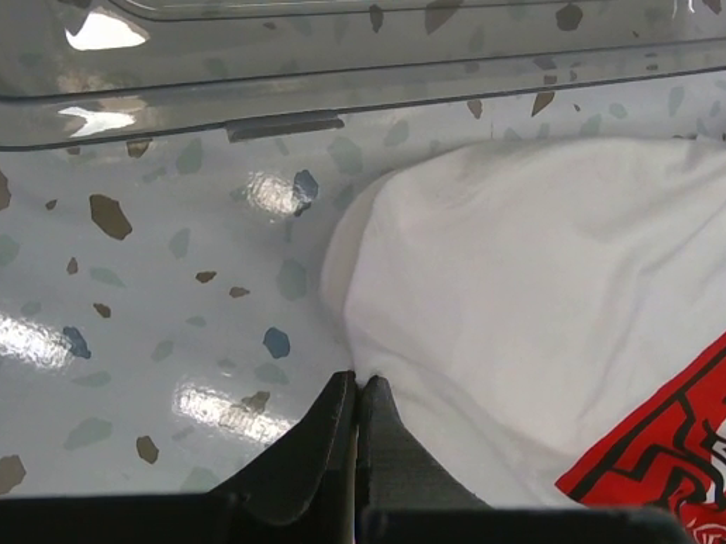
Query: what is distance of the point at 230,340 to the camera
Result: 25.9 cm
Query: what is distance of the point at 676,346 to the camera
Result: 33.7 cm
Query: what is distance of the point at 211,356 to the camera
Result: 25.7 cm
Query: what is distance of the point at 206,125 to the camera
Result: 24.7 cm
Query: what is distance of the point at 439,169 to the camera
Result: 27.0 cm
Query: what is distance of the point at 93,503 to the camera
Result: 3.3 cm
